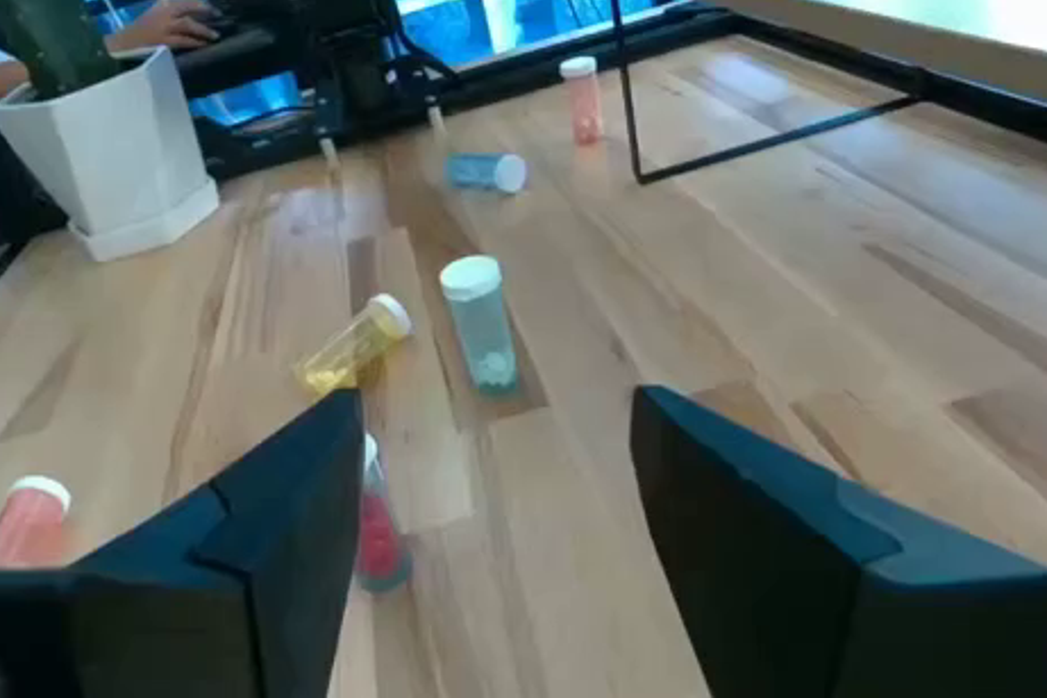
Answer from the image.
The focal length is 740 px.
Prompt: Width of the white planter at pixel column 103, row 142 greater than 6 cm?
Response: yes

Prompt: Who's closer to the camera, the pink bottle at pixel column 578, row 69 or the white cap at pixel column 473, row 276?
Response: the white cap

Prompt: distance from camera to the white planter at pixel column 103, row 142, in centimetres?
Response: 55.5 cm

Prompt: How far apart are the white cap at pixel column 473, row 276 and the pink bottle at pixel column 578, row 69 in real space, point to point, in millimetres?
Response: 320 mm

